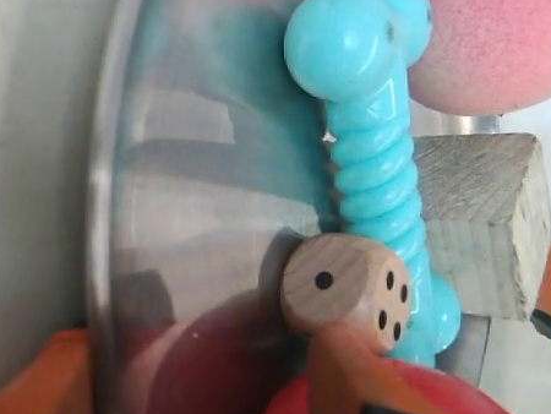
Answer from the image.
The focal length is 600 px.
<question>how much sideways and how much vertical for the gripper to target the steel plate at (107, 181)
1) right 0.8 inches and down 1.3 inches 2) left 0.8 inches and up 1.3 inches 3) left 0.8 inches and down 1.3 inches 4) right 0.8 inches and up 1.3 inches</question>
<answer>2)</answer>
<question>If we only count the gripper's forward direction, how far is the steel plate at (107, 181) from the fingertips?
1) 0.5 inches 2) 1.0 inches</question>
<answer>1)</answer>
